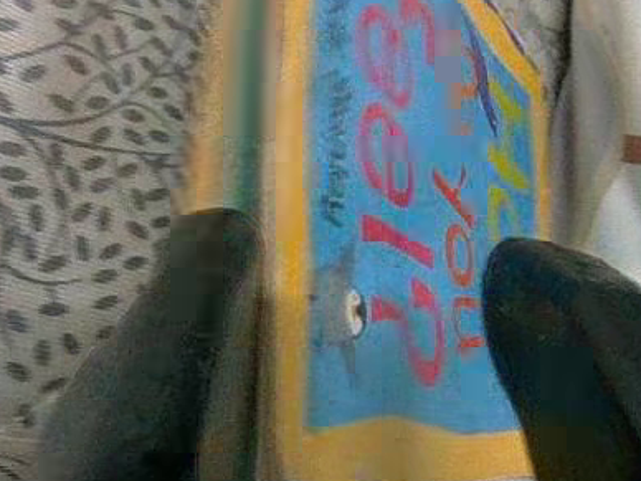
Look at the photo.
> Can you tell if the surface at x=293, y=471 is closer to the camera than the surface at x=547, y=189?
Yes.
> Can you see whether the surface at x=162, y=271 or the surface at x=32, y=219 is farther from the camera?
The surface at x=32, y=219.
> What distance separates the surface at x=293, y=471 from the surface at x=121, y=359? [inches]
1.8 inches.
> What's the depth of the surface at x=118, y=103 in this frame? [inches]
4.7 inches.
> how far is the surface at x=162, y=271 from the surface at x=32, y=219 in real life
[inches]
1.5 inches.
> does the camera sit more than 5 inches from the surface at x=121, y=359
No.
